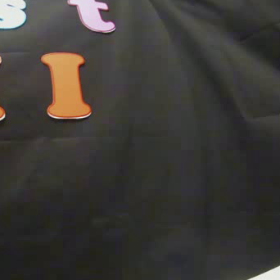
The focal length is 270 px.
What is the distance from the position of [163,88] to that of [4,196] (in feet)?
2.902

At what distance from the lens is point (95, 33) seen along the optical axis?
1196 millimetres

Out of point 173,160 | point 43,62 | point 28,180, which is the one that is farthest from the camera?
point 173,160

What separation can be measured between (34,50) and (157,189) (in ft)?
2.789

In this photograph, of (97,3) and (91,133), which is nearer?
(91,133)

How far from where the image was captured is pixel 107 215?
103.9 centimetres

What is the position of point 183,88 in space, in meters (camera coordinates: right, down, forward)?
(0.232, -0.283, 1.275)

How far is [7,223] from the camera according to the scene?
876mm

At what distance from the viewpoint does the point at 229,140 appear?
1.150m

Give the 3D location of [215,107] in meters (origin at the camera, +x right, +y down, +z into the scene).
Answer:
(0.364, -0.181, 1.200)

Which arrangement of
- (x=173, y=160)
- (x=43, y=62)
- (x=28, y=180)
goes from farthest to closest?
(x=173, y=160)
(x=43, y=62)
(x=28, y=180)

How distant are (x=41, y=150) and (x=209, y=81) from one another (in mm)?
847

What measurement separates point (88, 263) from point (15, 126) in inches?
27.65

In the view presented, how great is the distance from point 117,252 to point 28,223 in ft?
1.318

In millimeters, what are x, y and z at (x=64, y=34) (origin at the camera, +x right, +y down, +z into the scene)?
(-282, -564, 1135)

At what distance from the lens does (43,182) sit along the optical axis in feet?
3.165

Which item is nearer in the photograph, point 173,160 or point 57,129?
point 57,129

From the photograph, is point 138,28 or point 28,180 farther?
point 138,28

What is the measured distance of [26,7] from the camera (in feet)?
3.639

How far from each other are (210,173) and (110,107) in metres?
0.552

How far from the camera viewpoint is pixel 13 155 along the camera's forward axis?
93.8 centimetres

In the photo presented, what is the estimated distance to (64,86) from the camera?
1.075 m

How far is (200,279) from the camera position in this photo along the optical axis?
1.151m
